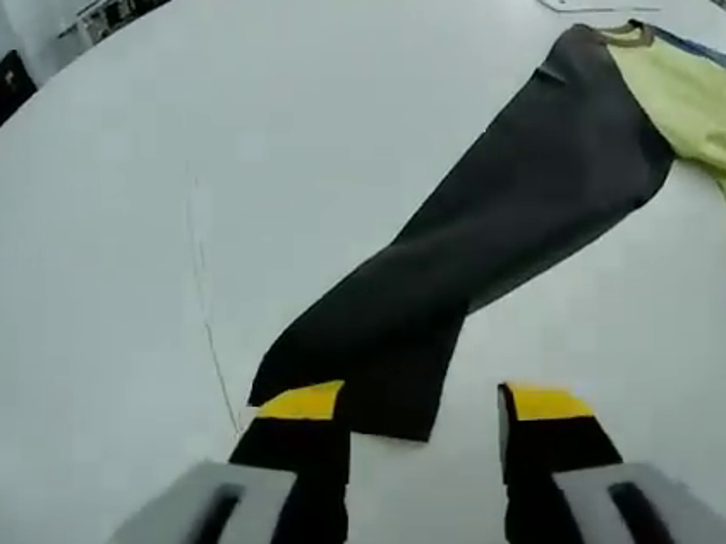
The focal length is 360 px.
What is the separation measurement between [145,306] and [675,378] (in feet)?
1.022

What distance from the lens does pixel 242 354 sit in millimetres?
180

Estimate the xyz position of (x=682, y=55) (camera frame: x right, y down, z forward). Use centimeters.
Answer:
(37.9, -25.6, 24.6)

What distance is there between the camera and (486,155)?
0.707 feet

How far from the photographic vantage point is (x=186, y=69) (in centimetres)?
34.9

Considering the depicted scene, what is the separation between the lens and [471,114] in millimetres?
236

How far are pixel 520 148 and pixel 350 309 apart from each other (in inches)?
5.99

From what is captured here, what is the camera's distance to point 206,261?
0.691 ft

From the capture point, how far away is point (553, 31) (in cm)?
28.9

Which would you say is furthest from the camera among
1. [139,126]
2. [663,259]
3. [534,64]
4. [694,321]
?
[139,126]

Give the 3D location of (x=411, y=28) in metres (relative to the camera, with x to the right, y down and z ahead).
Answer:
(0.042, -0.252, 0.312)

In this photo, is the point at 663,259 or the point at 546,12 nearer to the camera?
the point at 663,259

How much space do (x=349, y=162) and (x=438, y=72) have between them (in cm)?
12.3

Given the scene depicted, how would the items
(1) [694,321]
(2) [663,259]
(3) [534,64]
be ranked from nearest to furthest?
(1) [694,321], (2) [663,259], (3) [534,64]

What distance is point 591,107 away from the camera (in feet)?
0.730

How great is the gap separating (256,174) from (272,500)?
0.217m

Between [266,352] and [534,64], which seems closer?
[266,352]

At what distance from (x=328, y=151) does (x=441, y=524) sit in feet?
0.750

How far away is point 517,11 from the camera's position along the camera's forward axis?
0.318 m

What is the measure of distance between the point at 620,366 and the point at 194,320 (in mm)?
230

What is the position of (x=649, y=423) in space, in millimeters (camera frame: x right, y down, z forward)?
(135, 81, 125)

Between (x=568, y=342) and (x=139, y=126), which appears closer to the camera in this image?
(x=568, y=342)

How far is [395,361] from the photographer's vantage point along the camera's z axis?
0.546 feet
